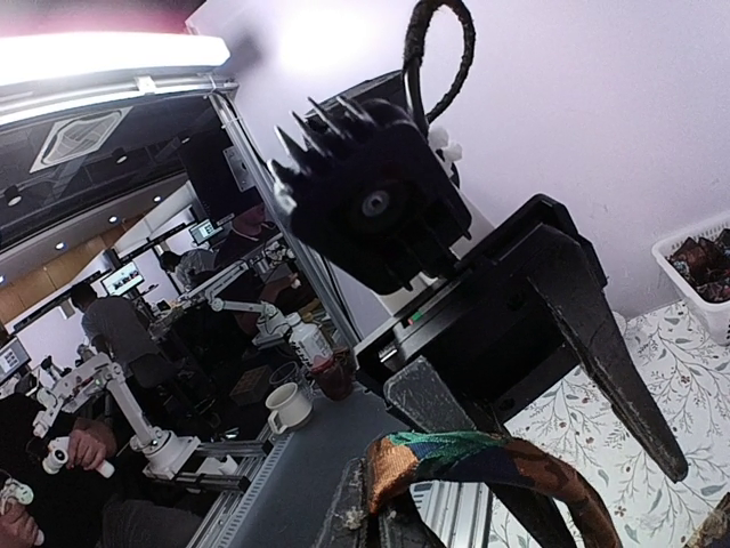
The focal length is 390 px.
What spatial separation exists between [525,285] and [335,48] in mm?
662

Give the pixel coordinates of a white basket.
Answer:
(707, 314)

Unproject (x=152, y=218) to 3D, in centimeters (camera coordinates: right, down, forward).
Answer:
(-246.1, -60.3, 397.7)

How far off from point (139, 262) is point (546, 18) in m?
3.814

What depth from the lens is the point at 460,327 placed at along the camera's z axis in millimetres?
128

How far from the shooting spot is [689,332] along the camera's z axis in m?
0.493

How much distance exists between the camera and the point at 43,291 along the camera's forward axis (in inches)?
138.93

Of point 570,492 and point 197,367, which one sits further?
point 197,367

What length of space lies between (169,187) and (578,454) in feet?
17.476

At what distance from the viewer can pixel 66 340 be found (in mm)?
2549

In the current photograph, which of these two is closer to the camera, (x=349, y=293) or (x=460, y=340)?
(x=460, y=340)

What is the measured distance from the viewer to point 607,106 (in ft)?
1.769

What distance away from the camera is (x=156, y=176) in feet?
15.607

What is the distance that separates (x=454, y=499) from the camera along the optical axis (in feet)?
1.586

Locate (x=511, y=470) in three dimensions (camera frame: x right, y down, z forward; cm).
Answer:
(3.5, 4.8, 8.0)

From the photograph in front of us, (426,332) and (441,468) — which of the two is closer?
(441,468)

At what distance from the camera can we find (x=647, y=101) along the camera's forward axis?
1.666 feet

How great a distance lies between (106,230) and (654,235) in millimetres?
5510
